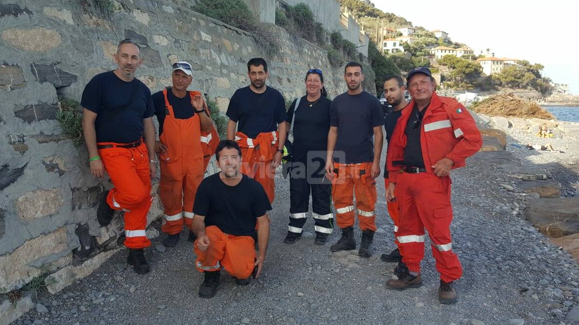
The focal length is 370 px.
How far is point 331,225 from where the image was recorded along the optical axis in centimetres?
419

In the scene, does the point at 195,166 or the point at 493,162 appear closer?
the point at 195,166

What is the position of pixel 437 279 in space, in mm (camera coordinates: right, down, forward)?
(1371, 1082, 3424)

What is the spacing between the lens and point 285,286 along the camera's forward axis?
3.28 m

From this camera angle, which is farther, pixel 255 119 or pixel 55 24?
pixel 255 119

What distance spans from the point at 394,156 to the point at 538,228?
133 inches

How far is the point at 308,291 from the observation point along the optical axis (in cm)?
320

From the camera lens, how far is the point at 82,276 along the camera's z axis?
10.6ft

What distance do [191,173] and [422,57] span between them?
2690 inches

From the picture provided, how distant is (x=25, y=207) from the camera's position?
283cm

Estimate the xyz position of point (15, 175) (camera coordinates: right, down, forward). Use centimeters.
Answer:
(-204, 10, 279)

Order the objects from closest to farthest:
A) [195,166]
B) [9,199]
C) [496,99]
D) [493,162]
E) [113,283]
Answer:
1. [9,199]
2. [113,283]
3. [195,166]
4. [493,162]
5. [496,99]

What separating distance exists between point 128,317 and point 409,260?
7.63 feet

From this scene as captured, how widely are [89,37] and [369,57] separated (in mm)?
28372

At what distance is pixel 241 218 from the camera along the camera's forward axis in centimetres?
320

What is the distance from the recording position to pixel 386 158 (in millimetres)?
3448

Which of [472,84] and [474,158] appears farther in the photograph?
[472,84]

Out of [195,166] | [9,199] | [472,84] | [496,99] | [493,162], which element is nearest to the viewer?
[9,199]

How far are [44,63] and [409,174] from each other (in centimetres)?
314

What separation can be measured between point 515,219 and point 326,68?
10.7 meters

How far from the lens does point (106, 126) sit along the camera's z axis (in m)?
3.13

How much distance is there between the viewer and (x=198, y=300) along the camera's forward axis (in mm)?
3061

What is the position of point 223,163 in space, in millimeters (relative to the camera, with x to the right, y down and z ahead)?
(-534, 10, 2999)
